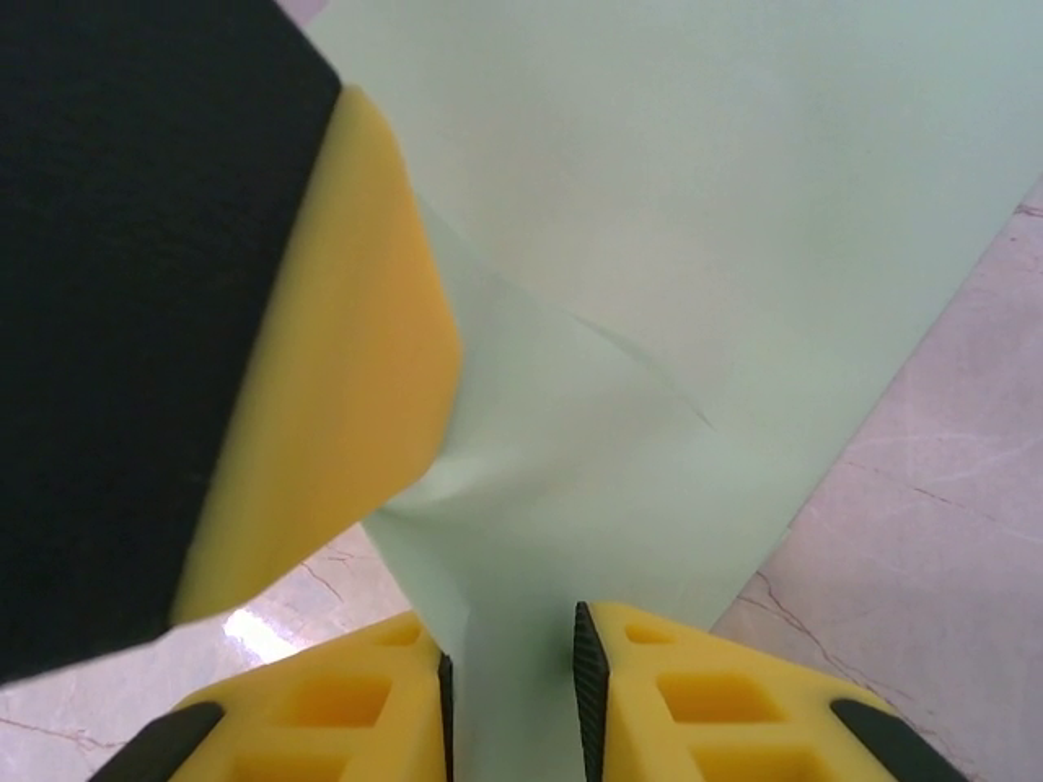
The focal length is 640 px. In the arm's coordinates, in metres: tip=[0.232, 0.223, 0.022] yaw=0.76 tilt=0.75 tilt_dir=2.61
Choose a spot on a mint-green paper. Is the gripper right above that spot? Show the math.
Mint-green paper: pixel (761, 186)
Going straight down, the gripper lands at: (542, 626)
Gap right in the image ≈ 0.041 m
Gap up in the image ≈ 0.075 m
Image right, in the arm's axes = (cos(yaw), sin(yaw)) = (cos(0.76), sin(0.76)) = (0.725, 0.689)
Image up, in the arm's axes = (-sin(yaw), cos(yaw)) = (-0.689, 0.725)
Move = gap right × image right + gap up × image up = 0.041 × (0.725, 0.689) + 0.075 × (-0.689, 0.725) = (-0.022, 0.083) m
Goal = tip + move = (0.232, 0.223) + (-0.022, 0.083) = (0.210, 0.306) m
Length of the move = √((-0.022)² + 0.083²) = 0.086 m
Lined up (within 0.02 m)? 0.086 ≥ 0.02, so no
